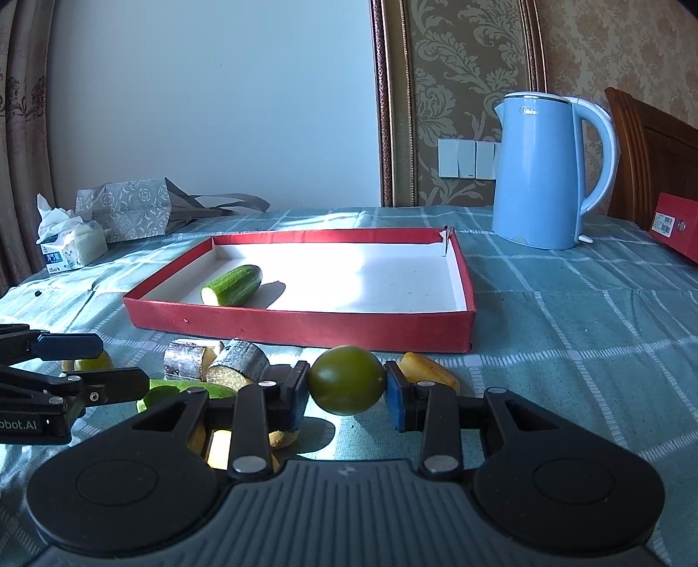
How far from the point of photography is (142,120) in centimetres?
75.2

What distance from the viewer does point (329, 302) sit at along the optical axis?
30.6 centimetres

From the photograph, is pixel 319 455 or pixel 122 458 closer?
pixel 122 458

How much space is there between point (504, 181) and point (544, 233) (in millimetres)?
102

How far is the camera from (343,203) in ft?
2.54

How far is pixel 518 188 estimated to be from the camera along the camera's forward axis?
0.41m

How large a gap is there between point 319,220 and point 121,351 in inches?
16.39

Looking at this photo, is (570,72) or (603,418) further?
(570,72)

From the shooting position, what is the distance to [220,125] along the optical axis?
0.74 metres

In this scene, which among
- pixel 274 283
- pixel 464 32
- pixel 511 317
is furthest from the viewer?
pixel 464 32

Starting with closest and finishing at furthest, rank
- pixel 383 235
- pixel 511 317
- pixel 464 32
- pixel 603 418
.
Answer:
1. pixel 603 418
2. pixel 511 317
3. pixel 383 235
4. pixel 464 32

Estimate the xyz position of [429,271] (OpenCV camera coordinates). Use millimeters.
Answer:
(89, -20, 343)

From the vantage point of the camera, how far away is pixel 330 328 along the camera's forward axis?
0.23 metres

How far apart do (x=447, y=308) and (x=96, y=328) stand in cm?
35.7

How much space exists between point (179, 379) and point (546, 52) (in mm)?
916

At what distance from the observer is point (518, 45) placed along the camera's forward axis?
20.53 inches

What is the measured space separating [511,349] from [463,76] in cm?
64.6

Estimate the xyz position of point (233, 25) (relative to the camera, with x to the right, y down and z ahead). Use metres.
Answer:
(-0.299, -0.704, 0.613)

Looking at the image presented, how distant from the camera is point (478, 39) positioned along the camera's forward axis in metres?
0.53

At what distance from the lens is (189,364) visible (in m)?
0.19

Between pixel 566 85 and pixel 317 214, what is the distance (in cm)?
73.6

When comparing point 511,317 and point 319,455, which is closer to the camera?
point 319,455

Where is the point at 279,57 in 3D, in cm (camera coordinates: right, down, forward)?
(-16.5, -57.7, 64.7)
